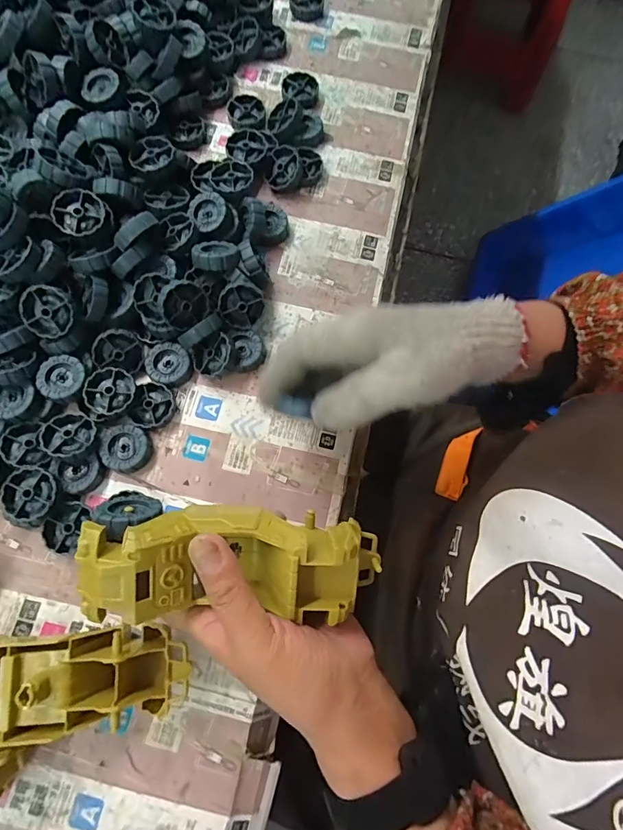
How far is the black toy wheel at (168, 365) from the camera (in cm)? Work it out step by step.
Opposite edges: (144, 365), (192, 365)
Physical span ≈ 4.2 cm
Span in pixels = 192 - 144 = 48 px
Focal length ≈ 430 px
Depth = focal length * physical span / span in pixels = 430 * 4.2 / 48 = 37.6 cm
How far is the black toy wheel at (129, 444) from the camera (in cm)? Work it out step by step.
Opposite edges: (98, 448), (154, 448)
Physical span ≈ 4.6 cm
Span in pixels = 154 - 98 = 56 px
Depth = focal length * physical span / span in pixels = 430 * 4.6 / 56 = 35.3 cm
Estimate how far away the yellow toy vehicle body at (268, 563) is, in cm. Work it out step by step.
Opposite edges: (75, 563), (380, 563)
Physical span ≈ 18.1 cm
Span in pixels = 380 - 75 = 305 px
Depth = focal length * physical span / span in pixels = 430 * 18.1 / 305 = 25.5 cm
